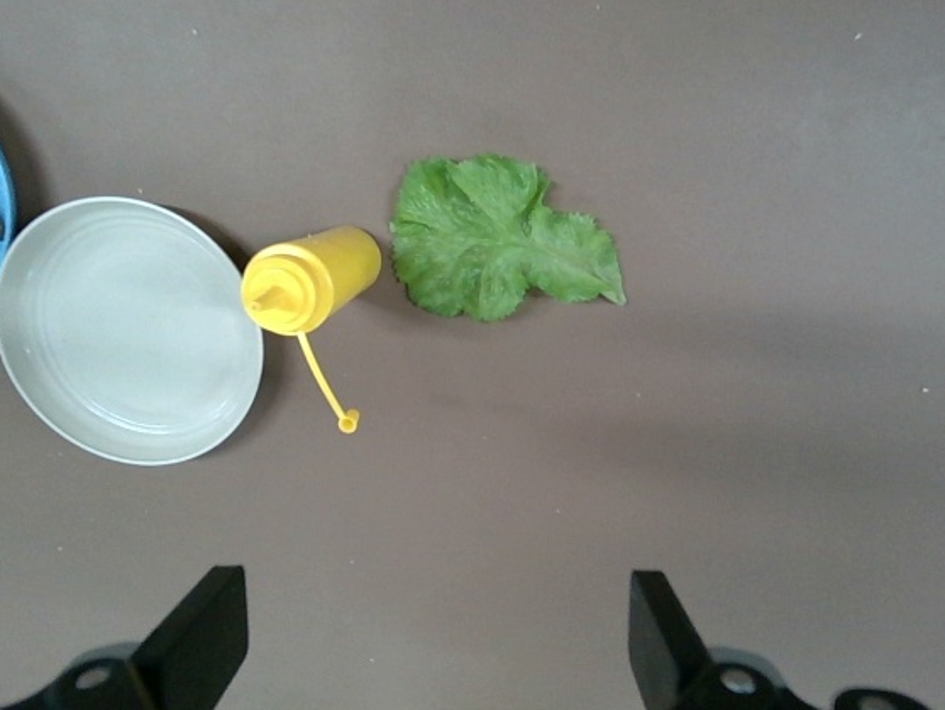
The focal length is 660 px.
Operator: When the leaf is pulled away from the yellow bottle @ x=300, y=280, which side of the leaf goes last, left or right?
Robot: Left.
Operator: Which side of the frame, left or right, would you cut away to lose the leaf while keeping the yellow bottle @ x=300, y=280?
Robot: Right.
